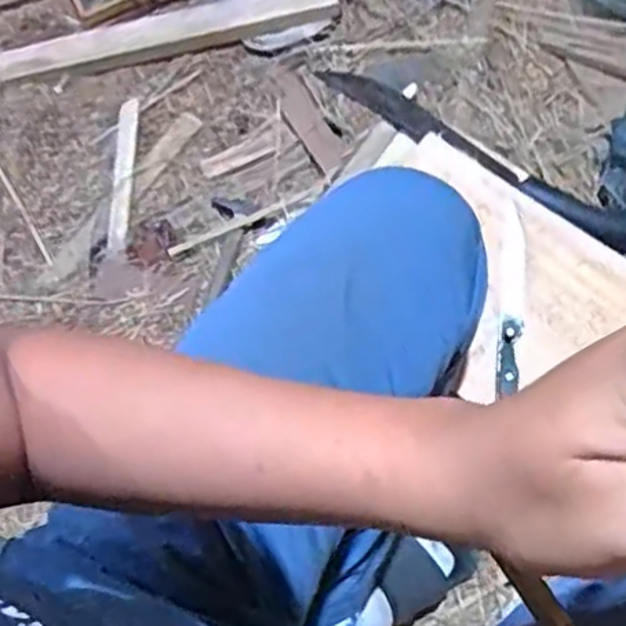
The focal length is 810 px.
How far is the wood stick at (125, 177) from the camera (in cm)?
105.4
